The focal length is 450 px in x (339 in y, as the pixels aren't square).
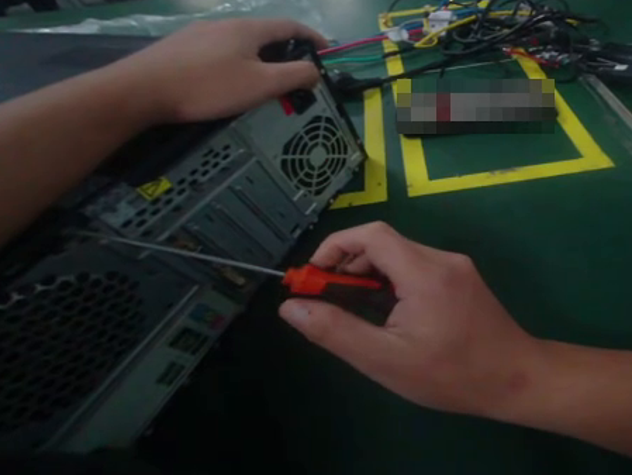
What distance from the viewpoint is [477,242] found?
0.329 meters

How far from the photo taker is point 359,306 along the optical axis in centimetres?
24.6

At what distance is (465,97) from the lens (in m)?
0.427

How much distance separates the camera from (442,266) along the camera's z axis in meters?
0.213

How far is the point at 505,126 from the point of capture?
0.415 meters

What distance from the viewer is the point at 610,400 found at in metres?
0.191

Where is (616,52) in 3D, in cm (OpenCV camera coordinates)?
(33.3, -27.3, 39.5)

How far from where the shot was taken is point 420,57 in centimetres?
54.5

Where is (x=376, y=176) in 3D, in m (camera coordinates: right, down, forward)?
(0.055, -0.073, 0.419)

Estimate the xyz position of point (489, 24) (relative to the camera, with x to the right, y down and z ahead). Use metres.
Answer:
(0.221, -0.379, 0.511)

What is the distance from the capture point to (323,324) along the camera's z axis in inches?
9.30

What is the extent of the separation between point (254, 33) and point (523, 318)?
11.45 inches

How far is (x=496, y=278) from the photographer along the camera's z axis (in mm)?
308
